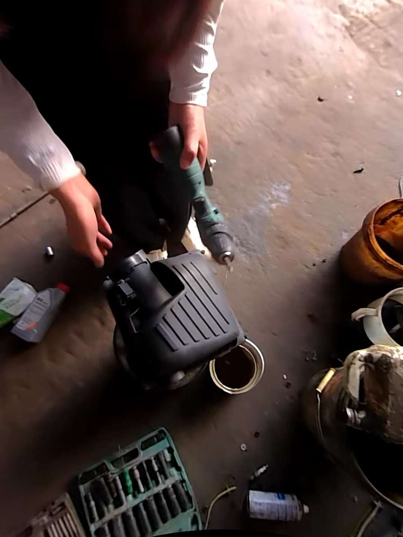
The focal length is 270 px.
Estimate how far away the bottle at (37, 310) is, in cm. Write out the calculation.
Opposite edges: (60, 283), (23, 340)
Physical span ≈ 26.0 cm
Span in pixels = √((60 − 23)² + (340 − 283)²) = 68 px
Distance = focal length × physical span / span in pixels = 270 × 26.0 / 68 = 103.2 cm
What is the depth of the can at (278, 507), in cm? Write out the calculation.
Opposite edges: (247, 504), (309, 509)
Physical span ≈ 19.0 cm
Span in pixels = √((309 − 247)² + (509 − 504)²) = 62 px
Distance = focal length × physical span / span in pixels = 270 × 19.0 / 62 = 82.7 cm
